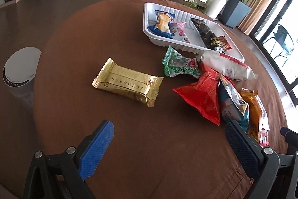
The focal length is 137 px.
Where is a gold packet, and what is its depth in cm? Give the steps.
Location: (127, 82)
Edge pixels: (122, 95), (131, 69)
Apparent size = √((131 − 122)² + (95 − 69)²) = 28 px
Real size ≈ 4.0 cm
Depth = focal length × real size / apparent size = 137 × 4.0 / 28 = 19.6 cm
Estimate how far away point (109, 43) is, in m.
0.249
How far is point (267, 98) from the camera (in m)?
0.335
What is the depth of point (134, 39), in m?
0.282
